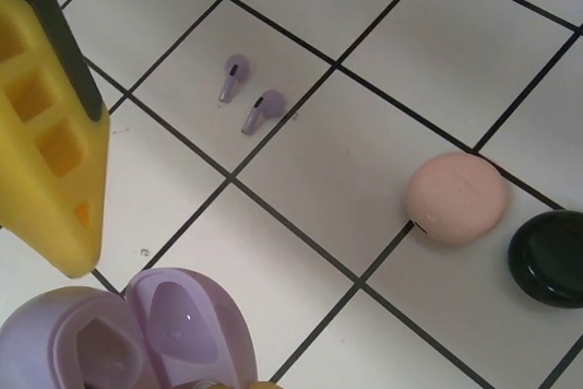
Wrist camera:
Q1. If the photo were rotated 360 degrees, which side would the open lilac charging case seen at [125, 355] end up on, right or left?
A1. Left.

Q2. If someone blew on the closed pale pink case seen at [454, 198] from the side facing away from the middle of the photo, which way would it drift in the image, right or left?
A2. Left.

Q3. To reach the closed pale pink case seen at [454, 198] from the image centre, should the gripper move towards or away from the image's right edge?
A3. Towards.

